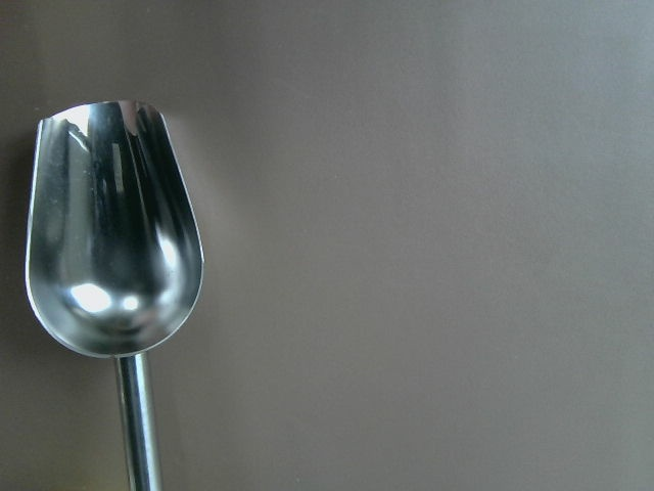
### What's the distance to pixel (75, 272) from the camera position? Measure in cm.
27.1 cm

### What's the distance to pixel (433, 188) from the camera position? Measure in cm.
30.9 cm

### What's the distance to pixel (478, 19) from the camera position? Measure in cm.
29.4 cm

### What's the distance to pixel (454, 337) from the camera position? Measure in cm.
32.8 cm

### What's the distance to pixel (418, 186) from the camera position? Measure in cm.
30.8 cm

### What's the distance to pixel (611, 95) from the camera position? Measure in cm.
30.9 cm

